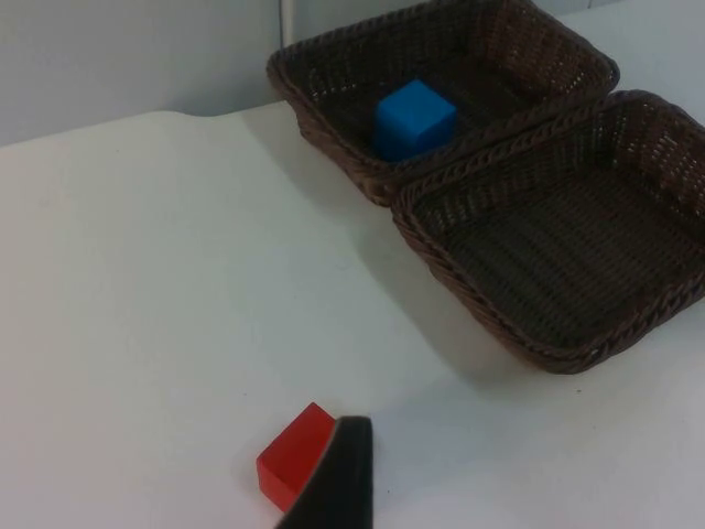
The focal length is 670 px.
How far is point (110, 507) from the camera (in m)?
0.421
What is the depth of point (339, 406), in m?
0.473
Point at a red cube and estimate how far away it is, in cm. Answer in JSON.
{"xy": [289, 461], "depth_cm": 39.2}
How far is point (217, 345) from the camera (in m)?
0.500
